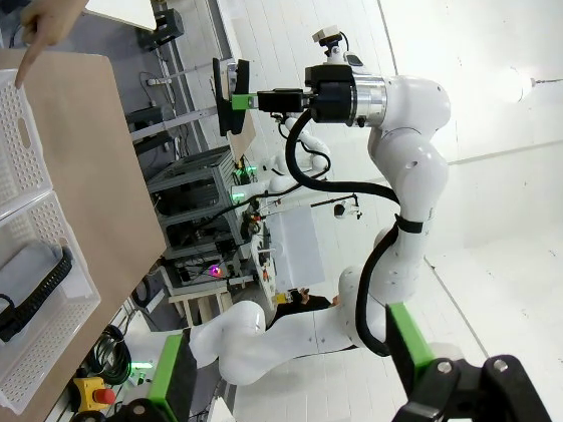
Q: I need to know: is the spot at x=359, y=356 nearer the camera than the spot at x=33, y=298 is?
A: no
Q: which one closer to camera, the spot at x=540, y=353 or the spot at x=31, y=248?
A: spot at x=31, y=248
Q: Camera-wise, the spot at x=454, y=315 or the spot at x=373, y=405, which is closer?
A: spot at x=373, y=405
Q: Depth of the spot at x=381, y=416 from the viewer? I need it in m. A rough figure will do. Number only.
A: 2.4
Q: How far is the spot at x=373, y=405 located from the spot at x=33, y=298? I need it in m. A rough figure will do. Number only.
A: 2.7
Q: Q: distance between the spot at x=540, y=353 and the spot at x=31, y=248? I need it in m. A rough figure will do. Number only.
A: 3.1
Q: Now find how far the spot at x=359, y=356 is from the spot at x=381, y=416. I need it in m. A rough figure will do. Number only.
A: 0.8
